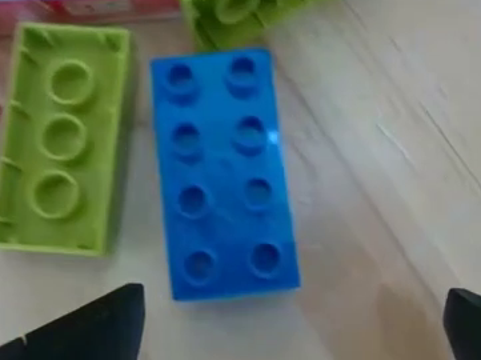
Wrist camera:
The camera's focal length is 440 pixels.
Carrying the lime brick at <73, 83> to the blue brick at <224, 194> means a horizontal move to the right in the frame.
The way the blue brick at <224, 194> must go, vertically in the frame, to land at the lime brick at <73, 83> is up.
